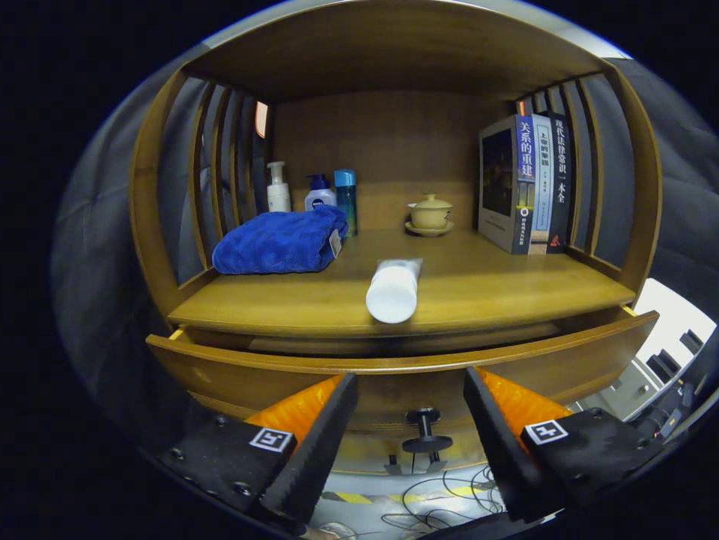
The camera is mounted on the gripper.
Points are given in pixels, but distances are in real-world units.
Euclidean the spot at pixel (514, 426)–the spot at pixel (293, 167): 57.2 cm
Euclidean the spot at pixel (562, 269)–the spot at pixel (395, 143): 41.1 cm
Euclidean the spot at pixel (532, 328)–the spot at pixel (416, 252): 21.0 cm
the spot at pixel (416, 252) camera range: 35.1 cm
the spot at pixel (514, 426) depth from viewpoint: 6.2 cm
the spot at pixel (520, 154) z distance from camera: 24.8 cm
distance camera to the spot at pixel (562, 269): 24.0 cm
